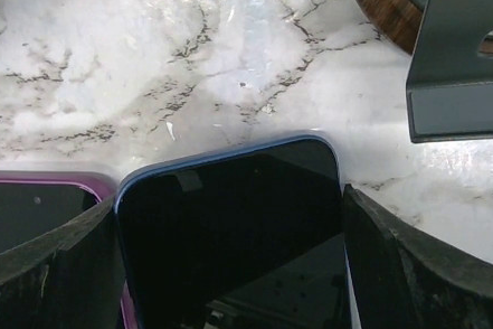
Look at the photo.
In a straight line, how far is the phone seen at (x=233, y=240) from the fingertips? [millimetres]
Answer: 16 millimetres
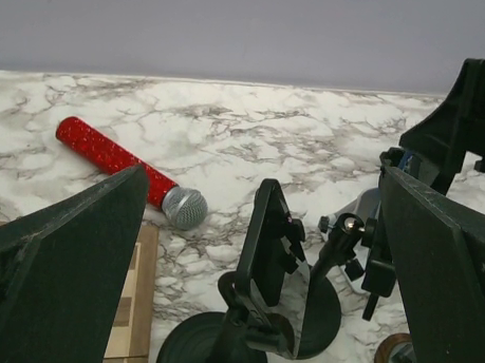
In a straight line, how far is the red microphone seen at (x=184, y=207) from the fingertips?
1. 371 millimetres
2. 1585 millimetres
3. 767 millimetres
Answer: 1
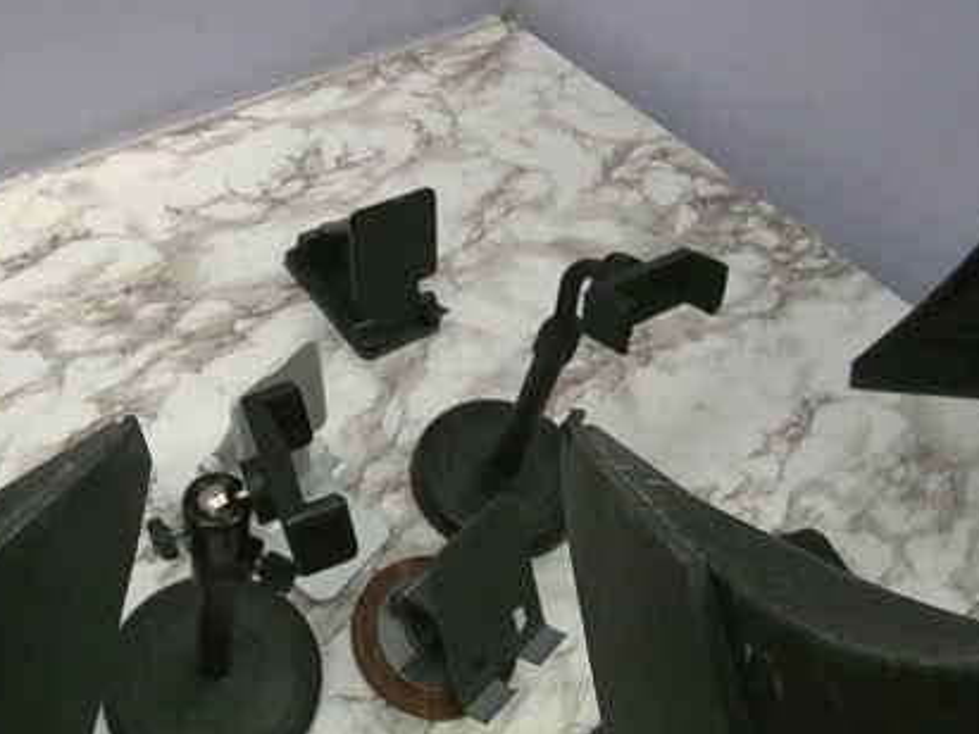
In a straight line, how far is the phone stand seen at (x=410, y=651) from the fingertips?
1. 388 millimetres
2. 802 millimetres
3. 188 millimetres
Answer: 1
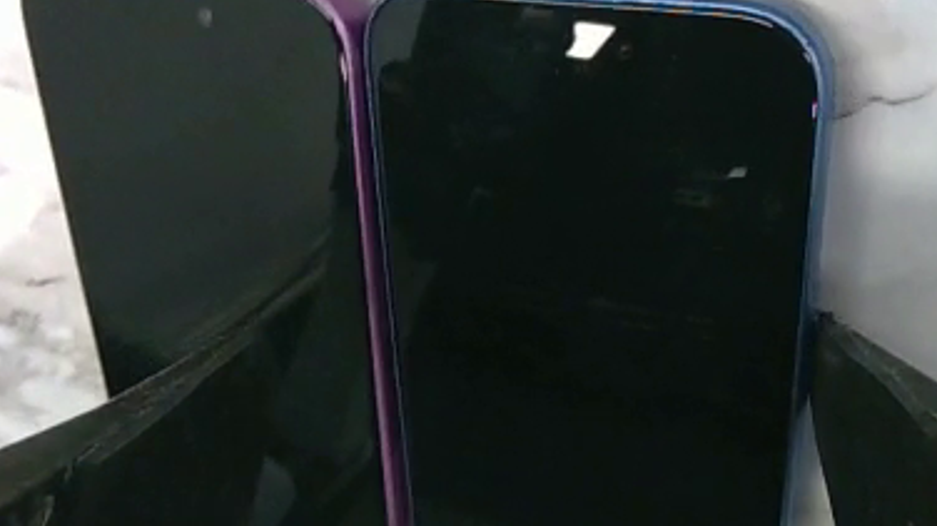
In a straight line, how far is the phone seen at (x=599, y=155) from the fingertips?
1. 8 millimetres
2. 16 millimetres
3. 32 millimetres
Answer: 3
